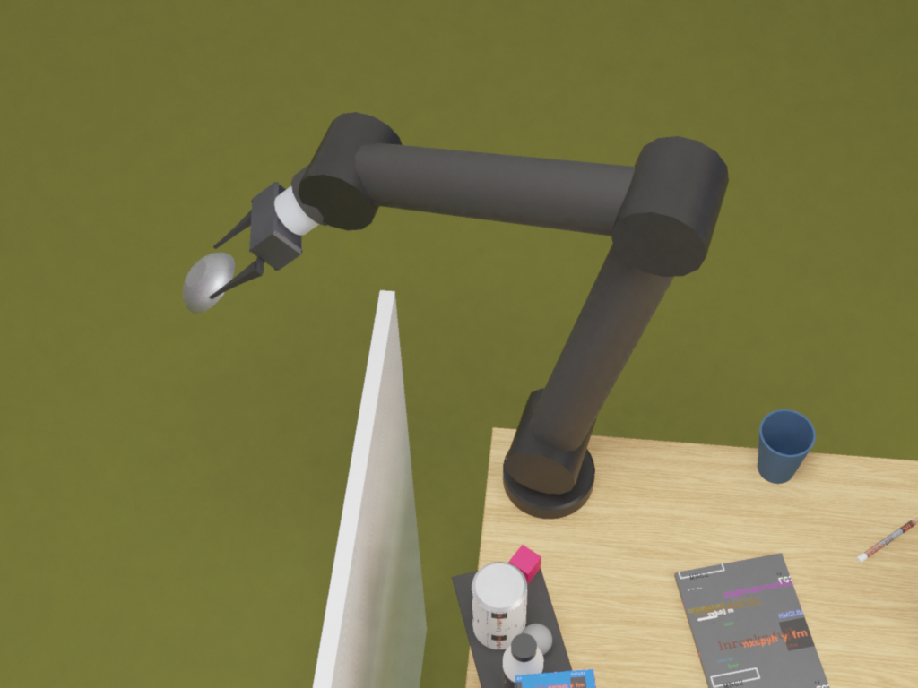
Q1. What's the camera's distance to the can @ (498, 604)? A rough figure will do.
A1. The can @ (498, 604) sits about 1.7 metres away.

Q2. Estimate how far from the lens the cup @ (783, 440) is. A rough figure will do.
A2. Estimated at 2.1 metres.

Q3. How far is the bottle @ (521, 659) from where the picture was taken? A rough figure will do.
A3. The camera is 1.6 metres from the bottle @ (521, 659).

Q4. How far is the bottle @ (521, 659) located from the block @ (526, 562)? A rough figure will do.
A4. The distance is about 0.2 metres.

